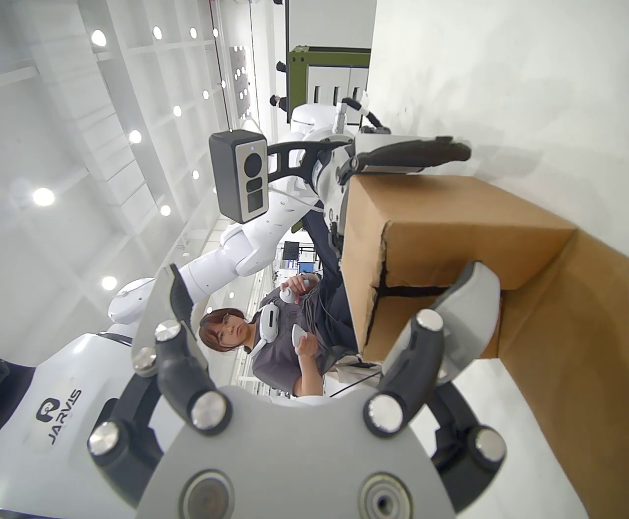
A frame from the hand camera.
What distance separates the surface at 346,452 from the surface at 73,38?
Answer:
That's roughly 6.285 m.
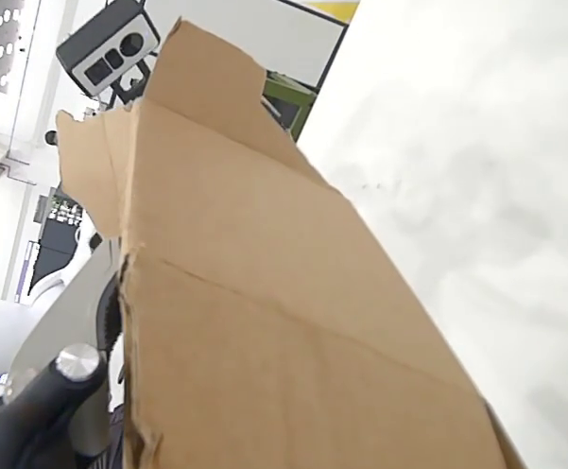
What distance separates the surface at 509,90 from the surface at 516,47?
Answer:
That's roughly 0.034 m.
